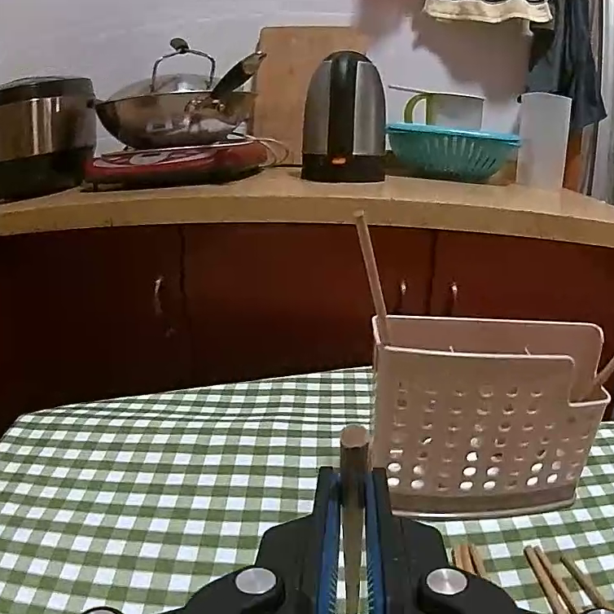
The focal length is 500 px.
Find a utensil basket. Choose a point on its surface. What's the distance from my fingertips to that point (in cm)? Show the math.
Where the fingertips would meet: pixel (351, 491), depth: about 13.1 cm
Utensil basket: pixel (484, 430), depth: about 34.2 cm
Forward = object depth - fingertip depth = 34.2 - 13.1 = 21.1 cm
Right of the fingertips: about 9.3 cm
Down from the fingertips: about 1.4 cm
Total distance = sqrt(forward^2 + right^2 + down^2) = sqrt(21.1^2 + 9.3^2 + 1.4^2) = 23.1 cm
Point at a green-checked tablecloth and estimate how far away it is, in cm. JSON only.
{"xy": [126, 528], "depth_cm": 34.4}
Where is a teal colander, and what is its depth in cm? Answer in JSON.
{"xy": [452, 149], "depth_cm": 88.0}
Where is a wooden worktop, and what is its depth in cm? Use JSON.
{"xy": [322, 206], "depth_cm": 64.3}
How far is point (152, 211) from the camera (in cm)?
64.3
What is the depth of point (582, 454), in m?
0.368
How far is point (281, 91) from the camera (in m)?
1.028
